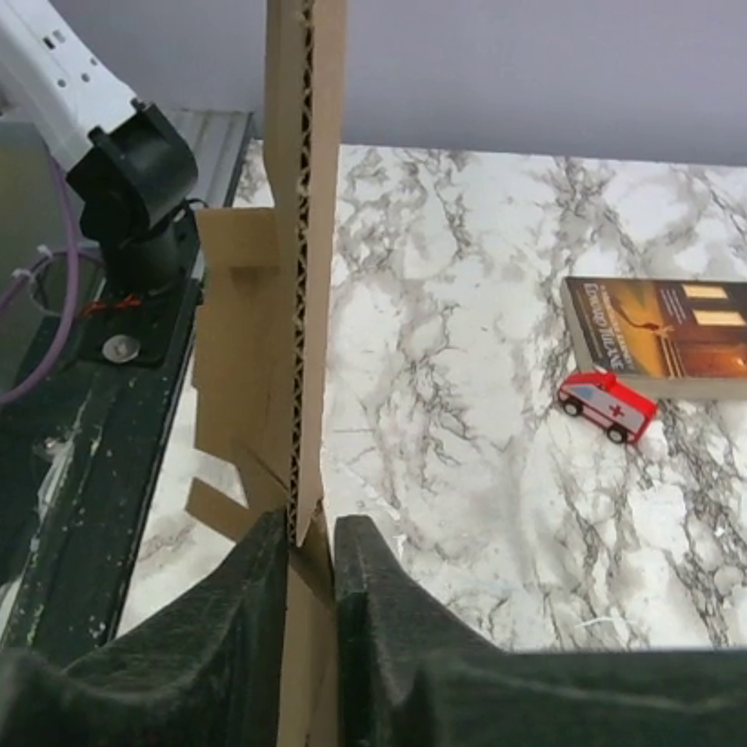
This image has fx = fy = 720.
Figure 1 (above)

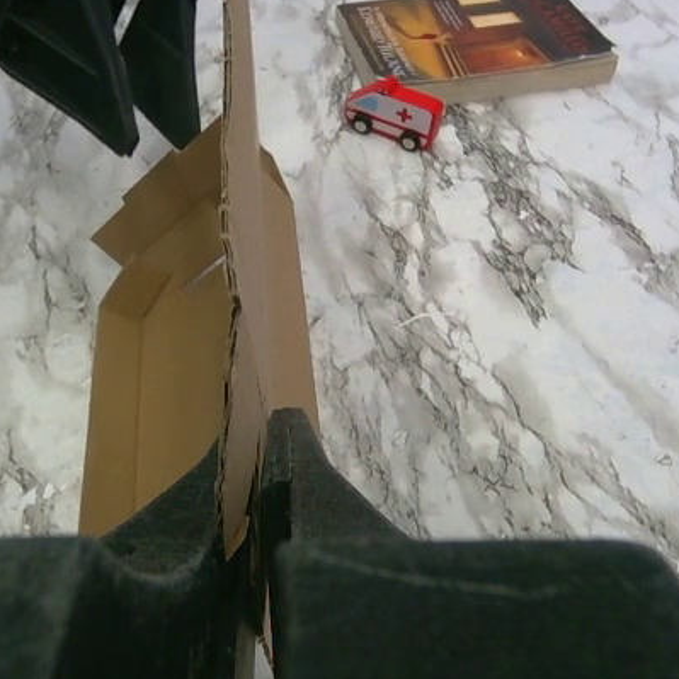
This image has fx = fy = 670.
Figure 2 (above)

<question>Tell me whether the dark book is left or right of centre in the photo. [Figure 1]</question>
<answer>right</answer>
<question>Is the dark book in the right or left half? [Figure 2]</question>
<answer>right</answer>
